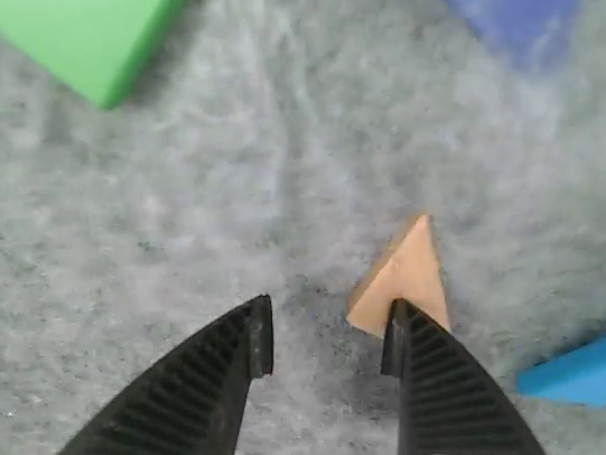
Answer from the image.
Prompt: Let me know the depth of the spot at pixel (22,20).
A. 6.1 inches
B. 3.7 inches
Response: B

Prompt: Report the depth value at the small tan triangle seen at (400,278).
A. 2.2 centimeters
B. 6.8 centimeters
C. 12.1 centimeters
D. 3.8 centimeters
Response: C

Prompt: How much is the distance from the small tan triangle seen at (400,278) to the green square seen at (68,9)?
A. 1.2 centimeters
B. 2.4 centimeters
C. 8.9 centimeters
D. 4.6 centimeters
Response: C

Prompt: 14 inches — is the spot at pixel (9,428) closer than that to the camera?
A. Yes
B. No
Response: A

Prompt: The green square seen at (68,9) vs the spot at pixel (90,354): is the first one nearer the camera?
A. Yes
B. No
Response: A

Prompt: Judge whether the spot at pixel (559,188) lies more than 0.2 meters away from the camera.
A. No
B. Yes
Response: A

